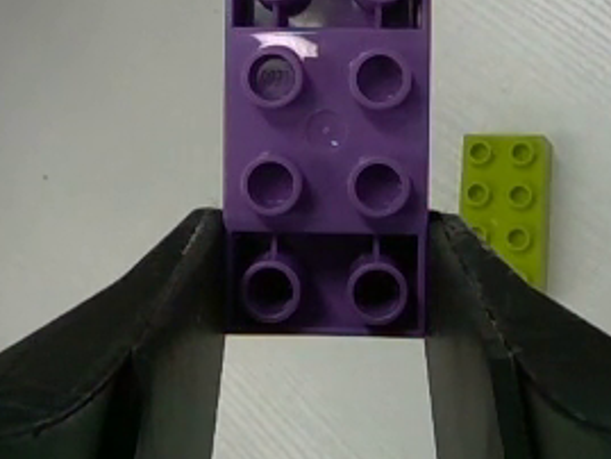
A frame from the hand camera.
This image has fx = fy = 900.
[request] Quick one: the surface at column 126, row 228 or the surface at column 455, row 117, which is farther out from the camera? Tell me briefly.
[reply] Probably the surface at column 126, row 228.
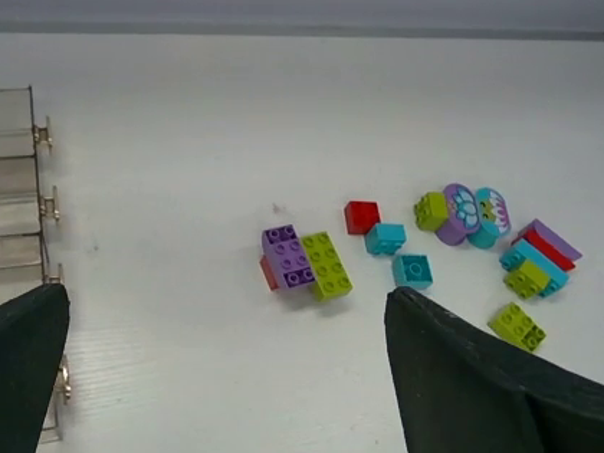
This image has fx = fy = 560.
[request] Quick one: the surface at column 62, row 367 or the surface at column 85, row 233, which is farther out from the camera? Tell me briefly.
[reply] Probably the surface at column 85, row 233.
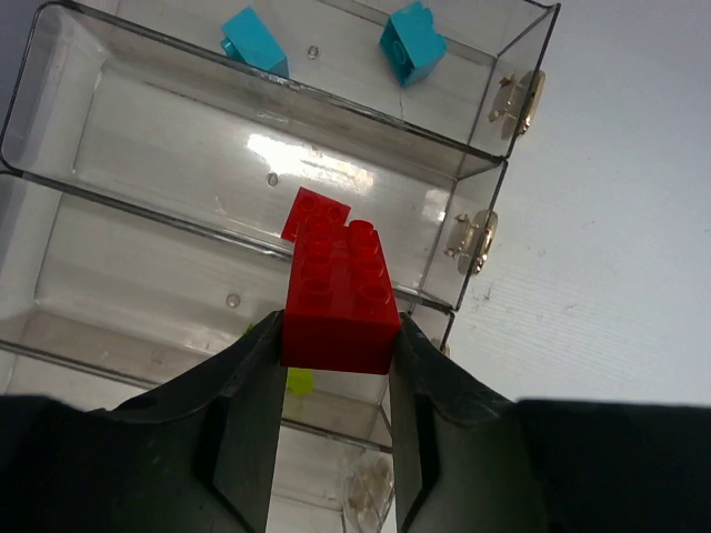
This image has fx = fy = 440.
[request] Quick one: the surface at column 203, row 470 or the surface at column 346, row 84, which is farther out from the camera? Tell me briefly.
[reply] Probably the surface at column 346, row 84.
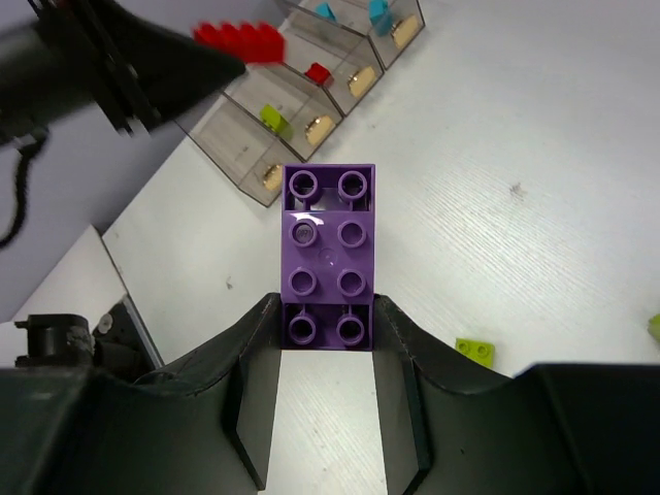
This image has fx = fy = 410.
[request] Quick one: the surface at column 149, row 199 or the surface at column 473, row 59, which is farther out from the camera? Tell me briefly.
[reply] Probably the surface at column 149, row 199.
